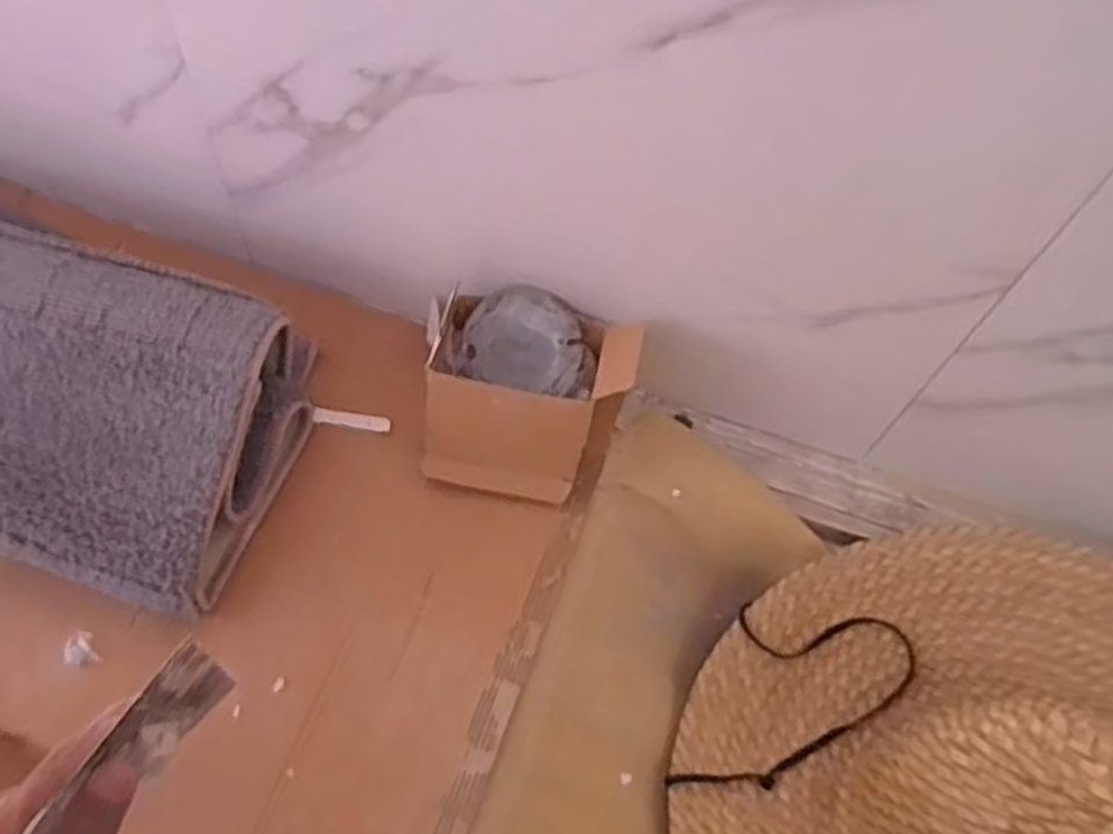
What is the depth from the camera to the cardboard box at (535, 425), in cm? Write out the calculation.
Opposite edges: (426, 355), (633, 387)
Real size across the line of sight ≈ 17.8 cm
Size in the image = √((633 - 426)² + (387 - 355)²) = 209 px
Focal length ≈ 850 px
Distance = focal length × real size / size in the image = 850 × 17.8 / 209 = 72.4 cm
